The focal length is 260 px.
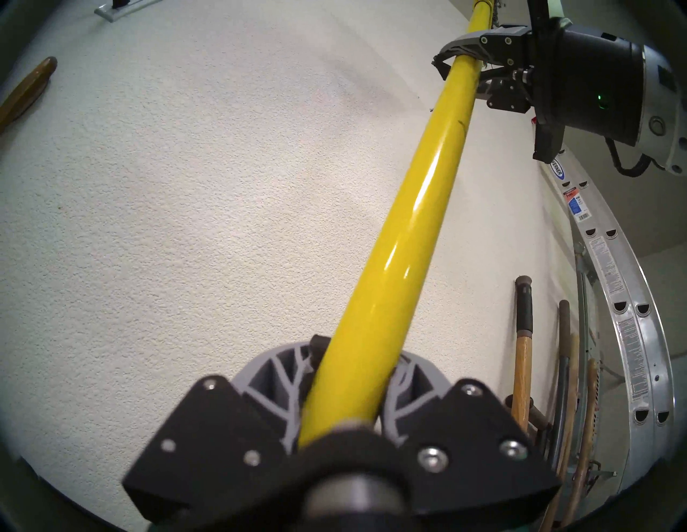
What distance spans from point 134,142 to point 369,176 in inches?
13.41

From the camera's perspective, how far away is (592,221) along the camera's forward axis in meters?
0.75

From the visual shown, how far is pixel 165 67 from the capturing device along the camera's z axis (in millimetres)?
292

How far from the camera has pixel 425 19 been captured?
89.3cm

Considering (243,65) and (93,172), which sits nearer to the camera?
(93,172)

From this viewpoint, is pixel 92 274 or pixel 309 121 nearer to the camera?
pixel 92 274

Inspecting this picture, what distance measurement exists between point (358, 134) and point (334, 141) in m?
0.06

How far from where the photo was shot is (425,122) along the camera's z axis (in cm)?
60.4

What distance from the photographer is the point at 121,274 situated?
226mm

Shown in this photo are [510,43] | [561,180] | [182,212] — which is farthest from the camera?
[561,180]

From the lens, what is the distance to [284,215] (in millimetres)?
338

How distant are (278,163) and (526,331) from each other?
61.6cm

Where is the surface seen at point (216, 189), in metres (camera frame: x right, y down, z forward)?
(-0.146, -0.088, 0.297)

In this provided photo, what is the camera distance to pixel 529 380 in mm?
483

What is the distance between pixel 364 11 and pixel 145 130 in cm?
73.7

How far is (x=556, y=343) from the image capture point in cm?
74.5

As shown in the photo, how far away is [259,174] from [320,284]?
0.16m

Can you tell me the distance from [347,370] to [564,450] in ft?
2.87

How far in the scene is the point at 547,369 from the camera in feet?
2.19

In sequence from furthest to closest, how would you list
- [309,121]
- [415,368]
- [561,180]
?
[561,180]
[309,121]
[415,368]

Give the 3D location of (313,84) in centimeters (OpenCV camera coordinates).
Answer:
(-4.8, -31.6, 42.9)

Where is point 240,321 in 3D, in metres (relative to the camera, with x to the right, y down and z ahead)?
(-0.109, 0.062, 0.277)
